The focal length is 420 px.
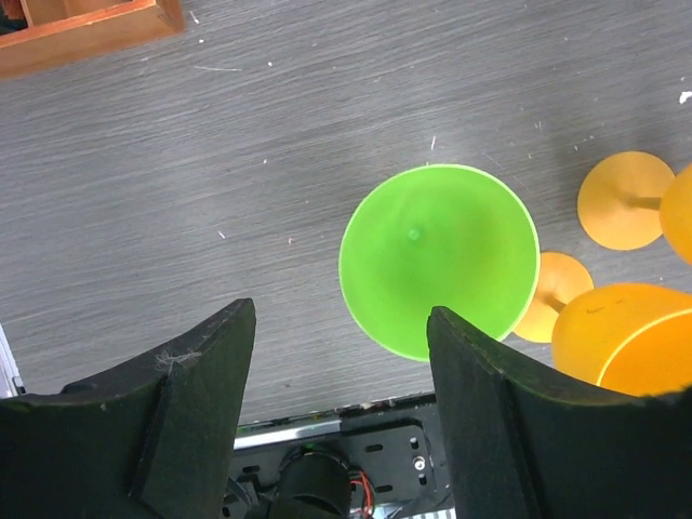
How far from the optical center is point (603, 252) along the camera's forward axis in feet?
1.083

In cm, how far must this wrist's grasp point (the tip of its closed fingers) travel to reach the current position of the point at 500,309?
8.1

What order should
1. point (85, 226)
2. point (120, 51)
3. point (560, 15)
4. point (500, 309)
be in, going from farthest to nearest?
point (85, 226) → point (120, 51) → point (560, 15) → point (500, 309)

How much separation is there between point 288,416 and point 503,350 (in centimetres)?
31.0

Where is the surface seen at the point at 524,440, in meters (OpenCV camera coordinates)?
(0.030, 0.030, 0.070)

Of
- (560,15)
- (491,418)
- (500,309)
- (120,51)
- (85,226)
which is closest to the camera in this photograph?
(491,418)

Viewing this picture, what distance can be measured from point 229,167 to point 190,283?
10.3 centimetres

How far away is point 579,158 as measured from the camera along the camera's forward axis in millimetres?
319

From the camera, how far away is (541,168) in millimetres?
322

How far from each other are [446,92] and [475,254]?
0.160 metres

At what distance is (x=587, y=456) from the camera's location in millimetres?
55

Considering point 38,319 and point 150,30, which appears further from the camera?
point 38,319

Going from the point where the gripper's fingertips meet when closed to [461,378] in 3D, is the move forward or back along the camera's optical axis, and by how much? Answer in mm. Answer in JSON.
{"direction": "back", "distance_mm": 43}

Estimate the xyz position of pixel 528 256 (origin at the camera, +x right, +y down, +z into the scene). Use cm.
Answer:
(7.6, -0.2, 17.7)

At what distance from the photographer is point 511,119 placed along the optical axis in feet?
1.042

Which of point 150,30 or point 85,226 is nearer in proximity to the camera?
point 150,30

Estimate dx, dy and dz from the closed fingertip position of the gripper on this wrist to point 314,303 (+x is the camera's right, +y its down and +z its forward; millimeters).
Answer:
(-25, 18, 203)

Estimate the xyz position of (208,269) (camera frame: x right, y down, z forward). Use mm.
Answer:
(-115, 7, 354)

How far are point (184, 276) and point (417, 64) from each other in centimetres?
25.1

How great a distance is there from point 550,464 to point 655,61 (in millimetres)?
357

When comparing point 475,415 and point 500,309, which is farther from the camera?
point 500,309

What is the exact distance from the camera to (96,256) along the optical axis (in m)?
0.358

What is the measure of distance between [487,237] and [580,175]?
17.0 centimetres

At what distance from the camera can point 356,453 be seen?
1.196 ft

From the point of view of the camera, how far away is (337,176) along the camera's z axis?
1.093 feet

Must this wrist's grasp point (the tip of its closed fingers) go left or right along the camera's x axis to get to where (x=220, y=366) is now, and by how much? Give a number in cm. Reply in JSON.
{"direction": "left", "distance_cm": 3.0}

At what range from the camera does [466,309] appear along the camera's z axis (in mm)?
209
